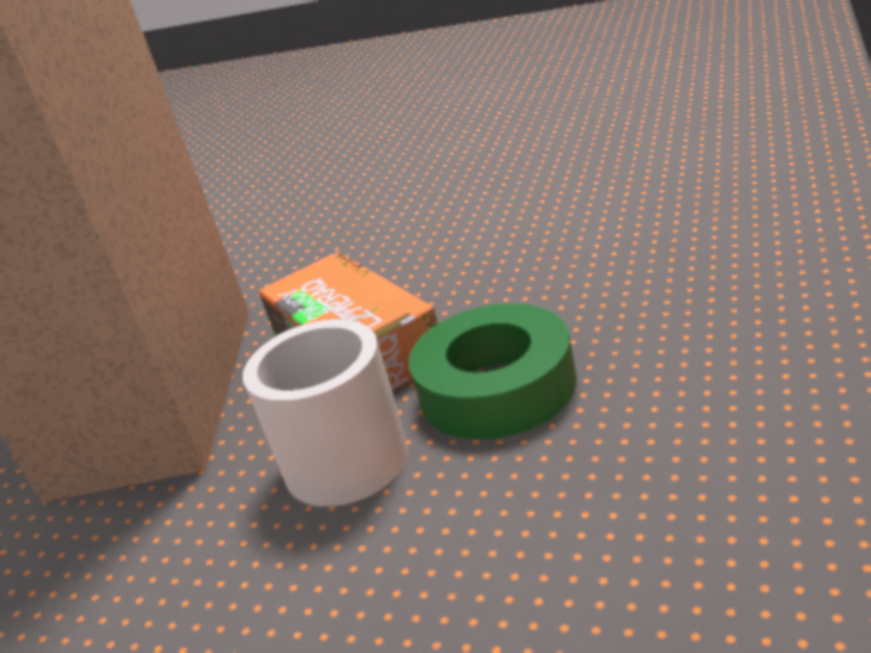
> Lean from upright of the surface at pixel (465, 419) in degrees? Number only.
0
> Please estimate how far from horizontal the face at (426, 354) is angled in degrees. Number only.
0
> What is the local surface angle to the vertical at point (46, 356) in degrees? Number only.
0
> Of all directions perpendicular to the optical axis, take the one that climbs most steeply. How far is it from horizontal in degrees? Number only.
59
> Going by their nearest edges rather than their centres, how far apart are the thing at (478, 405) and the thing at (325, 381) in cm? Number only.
1.1
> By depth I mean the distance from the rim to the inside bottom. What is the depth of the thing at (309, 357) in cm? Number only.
4.3
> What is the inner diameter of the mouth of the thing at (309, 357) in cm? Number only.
3.6
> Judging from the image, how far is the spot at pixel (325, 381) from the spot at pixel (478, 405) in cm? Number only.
5.8
